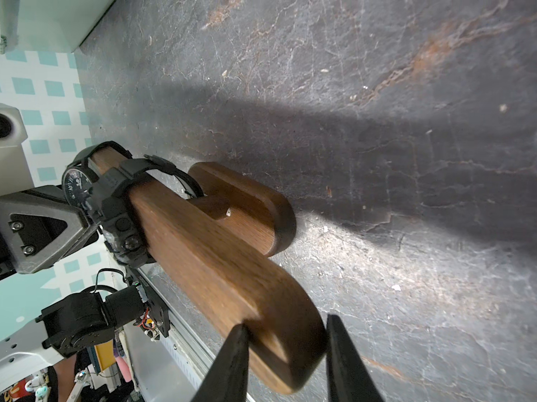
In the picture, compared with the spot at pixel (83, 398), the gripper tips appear higher.
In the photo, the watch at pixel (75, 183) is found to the left of the gripper.
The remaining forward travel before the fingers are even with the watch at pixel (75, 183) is 118 mm.
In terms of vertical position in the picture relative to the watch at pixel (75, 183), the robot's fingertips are further down.
